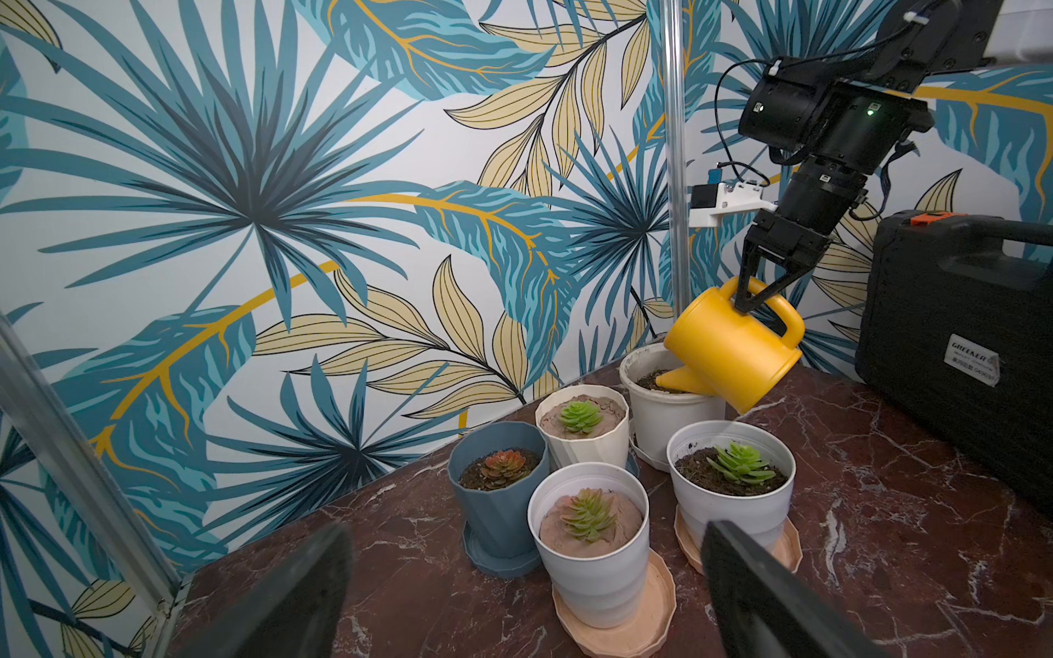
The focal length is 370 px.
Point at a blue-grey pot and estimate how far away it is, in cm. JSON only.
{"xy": [495, 510], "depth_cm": 44.0}
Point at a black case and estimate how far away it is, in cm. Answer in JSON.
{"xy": [945, 286], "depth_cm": 50.0}
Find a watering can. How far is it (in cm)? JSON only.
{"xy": [736, 357], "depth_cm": 41.6}
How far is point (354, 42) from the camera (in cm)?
57.8
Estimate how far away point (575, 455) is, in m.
0.49
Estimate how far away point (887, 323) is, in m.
0.60
